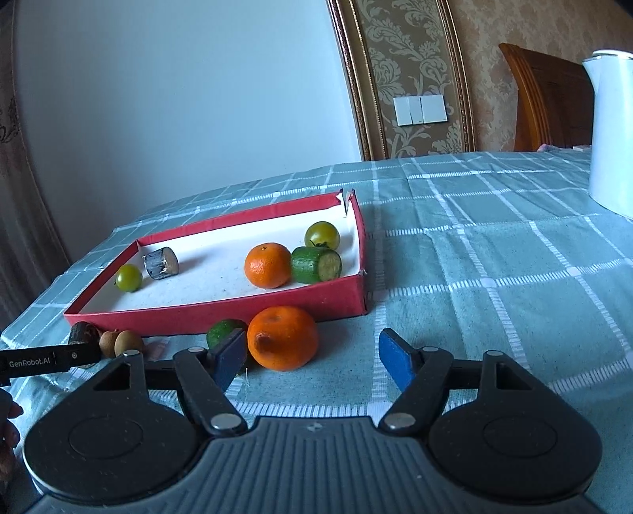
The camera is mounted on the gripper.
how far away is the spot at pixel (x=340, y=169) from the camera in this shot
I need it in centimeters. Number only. 59.3
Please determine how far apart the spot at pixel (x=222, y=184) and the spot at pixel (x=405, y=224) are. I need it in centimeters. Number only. 72.2
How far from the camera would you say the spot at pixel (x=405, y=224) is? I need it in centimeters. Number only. 31.5
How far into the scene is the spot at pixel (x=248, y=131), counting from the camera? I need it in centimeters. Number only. 81.6
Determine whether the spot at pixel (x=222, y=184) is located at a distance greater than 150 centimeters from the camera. No.
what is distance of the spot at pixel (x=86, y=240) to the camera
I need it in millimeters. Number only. 905
